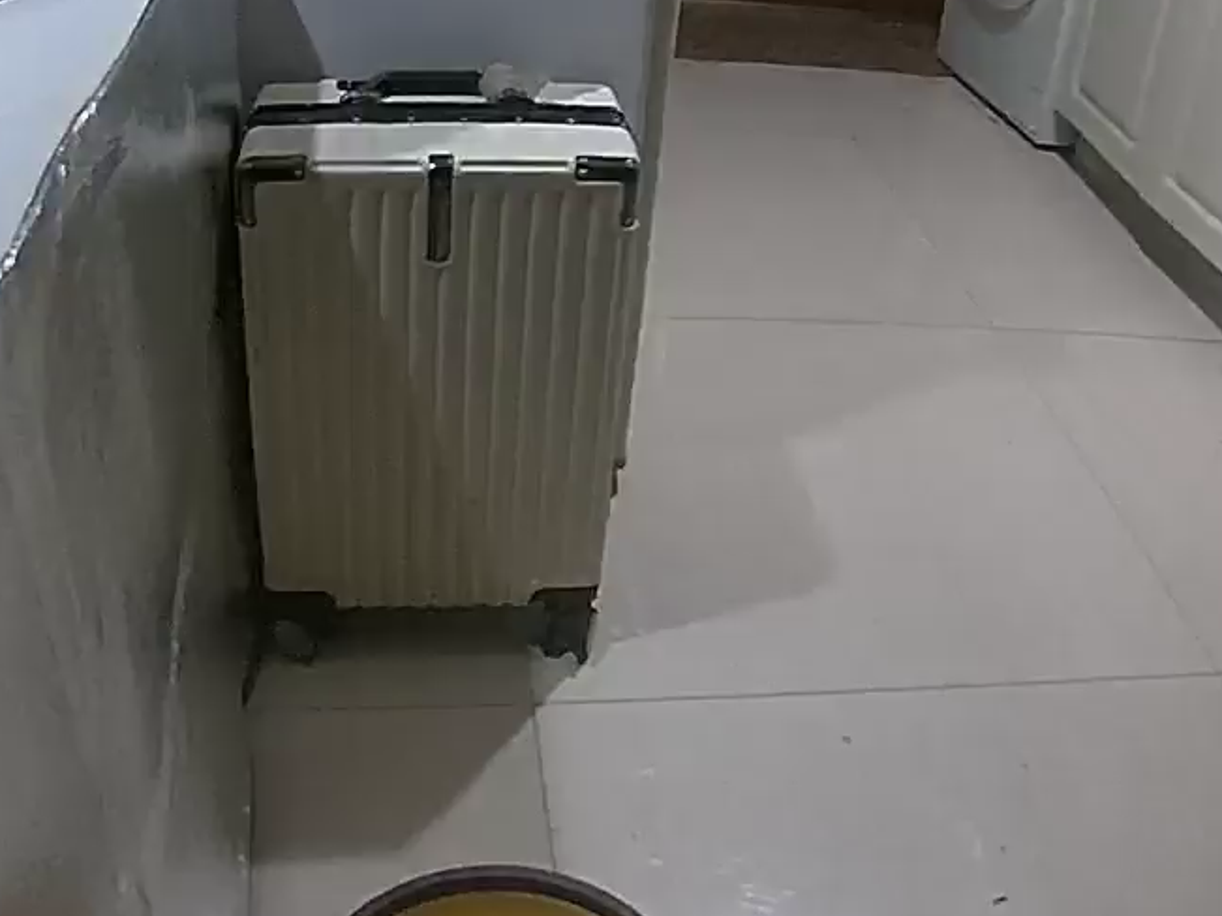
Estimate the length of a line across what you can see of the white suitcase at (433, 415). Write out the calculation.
True size ≈ 52.4 cm
Edge pixels: (426, 609), (446, 74)
Size in pixels = √((446 - 426)² + (609 - 74)²) = 535 px
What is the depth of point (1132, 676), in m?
1.500
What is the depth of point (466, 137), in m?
1.135
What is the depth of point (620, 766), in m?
1.347
